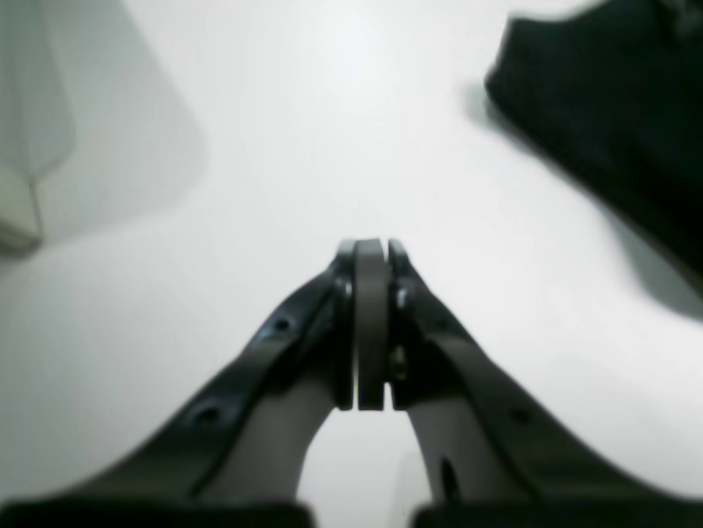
Question: Distance from the spot at (x=652, y=55) to the spot at (x=347, y=226), in centimetres? Reply in plain English.
Answer: About 22.6 centimeters.

Question: Estimate depth: the spot at (x=70, y=166). Use centimetres. Reply in plain English.
Answer: Depth: 40.8 centimeters.

Question: Need the camera-distance difference: the spot at (x=149, y=97) minus the spot at (x=615, y=59). Use centimetres. Reply in plain English.
Answer: by 16.8 centimeters

